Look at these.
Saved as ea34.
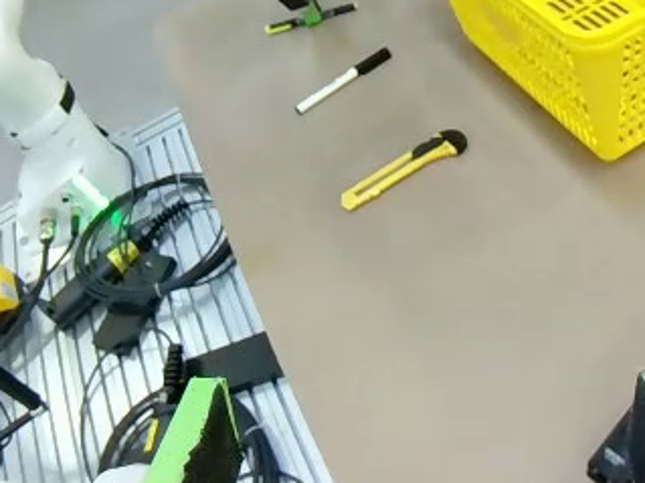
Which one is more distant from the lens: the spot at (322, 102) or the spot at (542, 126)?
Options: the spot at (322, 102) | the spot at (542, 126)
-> the spot at (322, 102)
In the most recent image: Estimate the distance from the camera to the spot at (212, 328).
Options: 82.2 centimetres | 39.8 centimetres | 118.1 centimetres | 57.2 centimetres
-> 82.2 centimetres
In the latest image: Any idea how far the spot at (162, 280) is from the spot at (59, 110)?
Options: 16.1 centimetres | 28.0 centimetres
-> 28.0 centimetres
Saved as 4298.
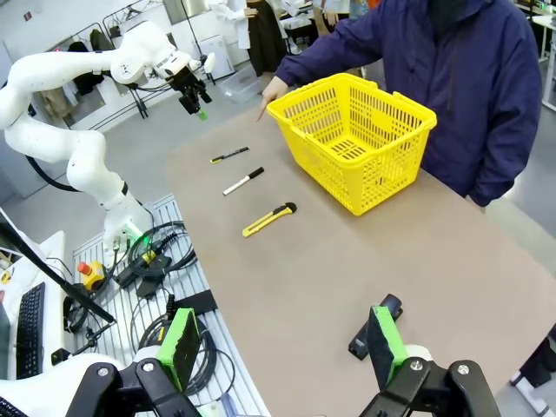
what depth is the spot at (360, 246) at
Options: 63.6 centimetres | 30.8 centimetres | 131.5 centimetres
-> 63.6 centimetres
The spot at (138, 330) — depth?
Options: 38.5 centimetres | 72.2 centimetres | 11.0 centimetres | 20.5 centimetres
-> 72.2 centimetres
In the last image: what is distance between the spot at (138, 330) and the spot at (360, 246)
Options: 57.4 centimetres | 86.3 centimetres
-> 57.4 centimetres
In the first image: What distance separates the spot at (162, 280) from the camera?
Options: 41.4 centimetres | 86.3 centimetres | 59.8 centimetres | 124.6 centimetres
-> 86.3 centimetres
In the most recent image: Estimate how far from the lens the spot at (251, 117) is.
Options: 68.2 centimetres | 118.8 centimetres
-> 118.8 centimetres
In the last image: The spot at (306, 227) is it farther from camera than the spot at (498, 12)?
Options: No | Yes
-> Yes
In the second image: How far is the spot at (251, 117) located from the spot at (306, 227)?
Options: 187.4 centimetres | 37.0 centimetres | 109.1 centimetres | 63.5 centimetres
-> 63.5 centimetres
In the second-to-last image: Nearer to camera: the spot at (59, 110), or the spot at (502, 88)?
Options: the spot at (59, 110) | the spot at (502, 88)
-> the spot at (502, 88)
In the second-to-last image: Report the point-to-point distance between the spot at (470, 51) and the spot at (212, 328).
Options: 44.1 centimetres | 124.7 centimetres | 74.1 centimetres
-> 44.1 centimetres
